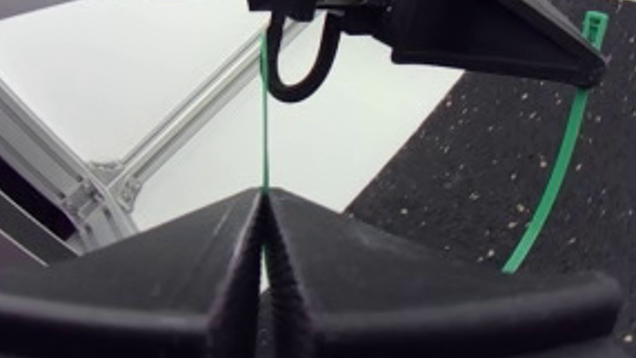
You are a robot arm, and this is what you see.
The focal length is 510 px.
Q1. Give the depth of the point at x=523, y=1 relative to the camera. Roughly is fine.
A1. Roughly 7 inches.

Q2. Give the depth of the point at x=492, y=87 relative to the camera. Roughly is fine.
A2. Roughly 21 inches.

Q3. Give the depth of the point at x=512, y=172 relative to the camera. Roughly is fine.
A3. Roughly 18 inches.

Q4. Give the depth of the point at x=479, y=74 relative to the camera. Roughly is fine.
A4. Roughly 22 inches.

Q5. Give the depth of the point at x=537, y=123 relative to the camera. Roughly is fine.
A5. Roughly 19 inches.

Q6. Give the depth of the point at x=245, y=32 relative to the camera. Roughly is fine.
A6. Roughly 32 inches.

